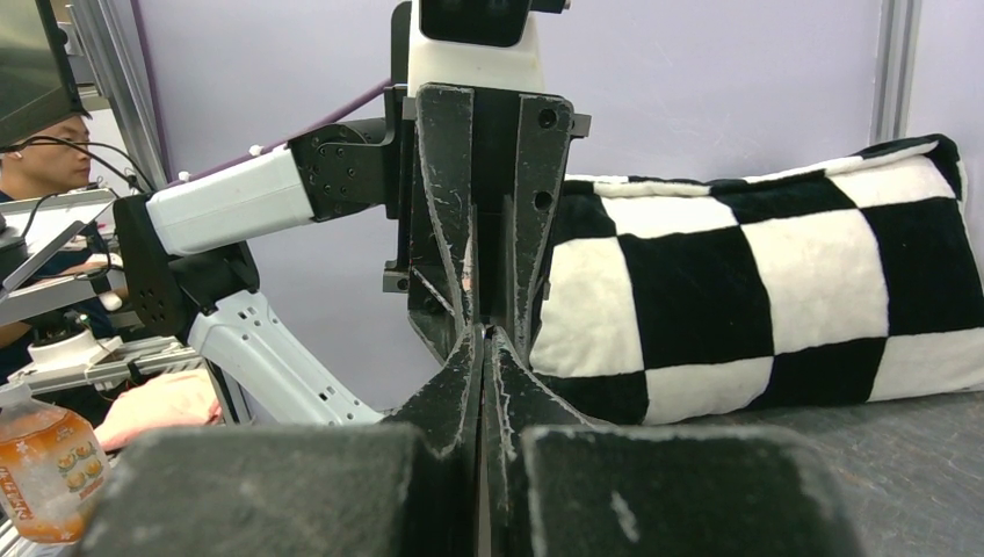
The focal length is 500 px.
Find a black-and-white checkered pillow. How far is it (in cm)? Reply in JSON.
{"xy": [764, 290], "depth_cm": 56.1}
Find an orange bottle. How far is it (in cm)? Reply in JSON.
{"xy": [52, 457], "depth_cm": 56.9}
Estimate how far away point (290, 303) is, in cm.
72.9
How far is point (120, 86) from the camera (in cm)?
59.0
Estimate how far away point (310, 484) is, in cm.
3.1
